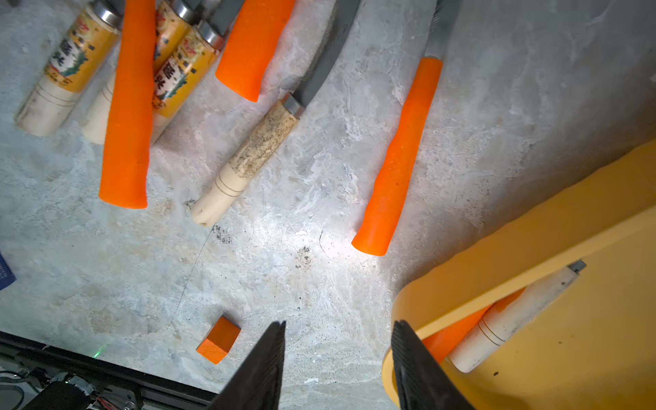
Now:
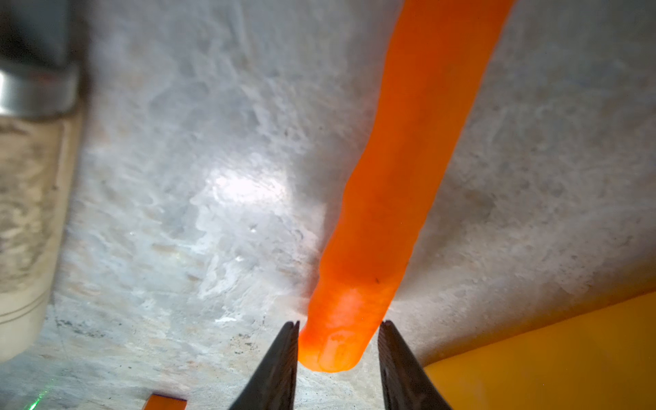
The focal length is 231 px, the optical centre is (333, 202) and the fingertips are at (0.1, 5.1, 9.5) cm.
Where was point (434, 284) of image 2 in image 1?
[408, 213]
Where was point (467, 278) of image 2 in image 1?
[423, 210]
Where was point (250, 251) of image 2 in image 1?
[328, 184]
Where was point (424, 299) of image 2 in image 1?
[404, 225]
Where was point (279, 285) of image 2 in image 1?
[335, 207]
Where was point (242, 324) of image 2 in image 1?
[308, 238]
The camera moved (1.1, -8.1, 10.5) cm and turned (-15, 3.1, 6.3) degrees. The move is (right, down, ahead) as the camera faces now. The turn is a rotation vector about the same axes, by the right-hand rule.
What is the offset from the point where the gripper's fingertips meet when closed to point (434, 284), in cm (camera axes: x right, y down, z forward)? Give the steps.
Same point in image 1: (408, 213)
Lens distortion: small
With the camera's turn undone = (408, 213) rotated by (15, -3.1, -6.3) degrees = (394, 144)
Parallax in y = 144 - 284 = -140 px
Pixels from centre = 144 - 202 = -58 px
Depth = (focal length * move down - pixels from centre * move ahead) / parallax = (231 * (-8.1) - (-58) * 10.5) / (-140) = (-1871.1 - (-609)) / (-140) = -1262.1 / (-140) = 9.0 cm
Right of the camera ≈ 3.9 cm
Down from the camera ≈ 3.0 cm
From the fingertips = (right, down, depth) - fingertips = (3.9, 3.0, 9.0) - (0.1, 5.1, 9.5) = (3.8, -2.1, -0.5) cm
Would the fingertips close on that exact spot? no
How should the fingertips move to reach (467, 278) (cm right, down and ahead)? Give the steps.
Same point in image 1: (423, 210)
Lens distortion: small
With the camera's turn undone = (423, 210) rotated by (15, -3.1, -6.3) degrees = (408, 140)
Parallax in y = 140 - 278 = -138 px
Pixels from centre = 140 - 202 = -62 px
Depth = (focal length * move down - pixels from centre * move ahead) / parallax = (231 * (-8.1) - (-62) * 10.5) / (-138) = (-1871.1 - (-651)) / (-138) = -1220.1 / (-138) = 8.8 cm
Right of the camera ≈ 5.1 cm
Down from the camera ≈ 2.7 cm
From the fingertips = (right, down, depth) - fingertips = (5.1, 2.7, 8.8) - (0.1, 5.1, 9.5) = (5.0, -2.4, -0.7) cm
Would the fingertips close on that exact spot? no
